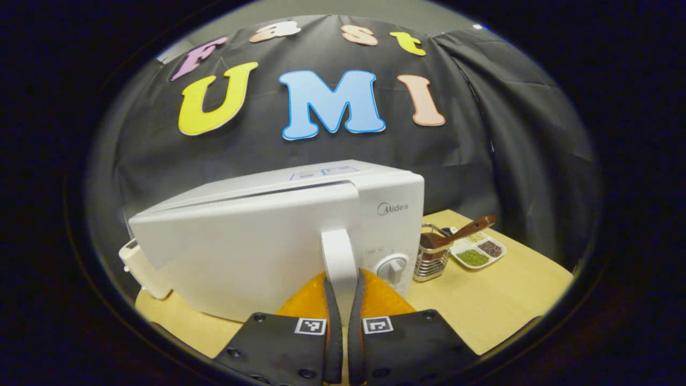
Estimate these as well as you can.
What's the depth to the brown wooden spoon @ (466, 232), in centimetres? 23.1
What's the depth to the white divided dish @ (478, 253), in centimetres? 32.8
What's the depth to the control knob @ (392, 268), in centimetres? 18.2
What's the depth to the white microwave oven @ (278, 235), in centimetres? 14.1
